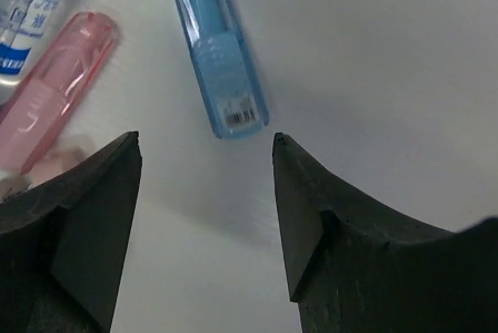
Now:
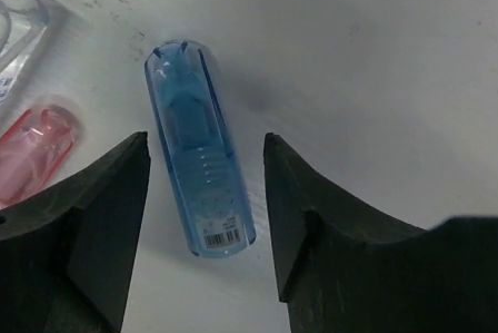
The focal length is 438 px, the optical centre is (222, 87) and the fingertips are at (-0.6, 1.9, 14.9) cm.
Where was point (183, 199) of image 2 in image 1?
[205, 81]
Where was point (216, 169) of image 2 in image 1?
[230, 54]
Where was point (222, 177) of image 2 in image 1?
[236, 61]
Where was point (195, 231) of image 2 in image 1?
[216, 111]
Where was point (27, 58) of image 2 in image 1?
out of view
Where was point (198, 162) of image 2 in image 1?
[215, 48]
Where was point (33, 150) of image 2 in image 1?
[83, 46]
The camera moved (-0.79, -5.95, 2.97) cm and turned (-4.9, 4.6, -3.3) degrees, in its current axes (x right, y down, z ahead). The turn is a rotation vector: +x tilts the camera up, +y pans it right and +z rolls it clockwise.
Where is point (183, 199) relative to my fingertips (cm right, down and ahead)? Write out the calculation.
Same point in image 1: (205, 81)
Lens distortion: small
Without the rotation = (205, 81) rotated by (4.9, -4.6, 3.3) degrees = (171, 41)
Parallax in y = 41 - 199 = -158 px
Pixels from centre = 41 - 87 = -46 px
Depth = (focal length * move down - pixels from centre * move ahead) / parallax = (438 * (-5.95) - (-46) * 2.97) / (-158) = (-2606.1 - (-136.62)) / (-158) = -2469.48 / (-158) = 15.6 cm
Right of the camera = (x - centre x) * depth / focal length = (183 - 222) * 15.6 / 438 = -1.4 cm
Down from the camera = (y - centre y) * depth / focal length = (199 - 87) * 15.6 / 438 = 4.0 cm
From the fingertips = (right, down, depth) - fingertips = (-1.4, 4.0, 15.6) - (-0.6, 1.9, 14.9) = (-0.8, 2.1, 0.7) cm
Between the fingers? no
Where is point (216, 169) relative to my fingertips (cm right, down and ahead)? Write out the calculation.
Same point in image 1: (230, 54)
Lens distortion: small
Without the rotation = (230, 54) rotated by (4.9, -4.6, 3.3) degrees = (198, 15)
Parallax in y = 15 - 169 = -154 px
Pixels from centre = 15 - 87 = -72 px
Depth = (focal length * move down - pixels from centre * move ahead) / parallax = (438 * (-5.95) - (-72) * 2.97) / (-154) = (-2606.1 - (-213.84)) / (-154) = -2392.26 / (-154) = 15.5 cm
Right of the camera = (x - centre x) * depth / focal length = (216 - 222) * 15.5 / 438 = -0.2 cm
Down from the camera = (y - centre y) * depth / focal length = (169 - 87) * 15.5 / 438 = 2.9 cm
From the fingertips = (right, down, depth) - fingertips = (-0.2, 2.9, 15.5) - (-0.6, 1.9, 14.9) = (0.4, 1.0, 0.6) cm
Between the fingers? maybe
